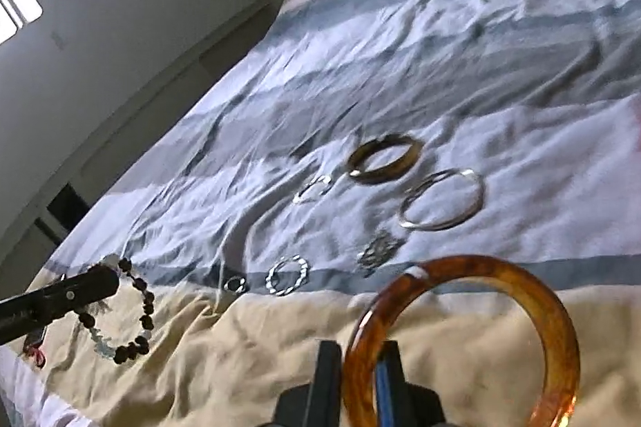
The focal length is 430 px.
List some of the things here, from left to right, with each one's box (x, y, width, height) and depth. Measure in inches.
- brown bangle: [346, 133, 77, 51], 15.0 in
- silver necklace: [356, 229, 50, 48], 12.7 in

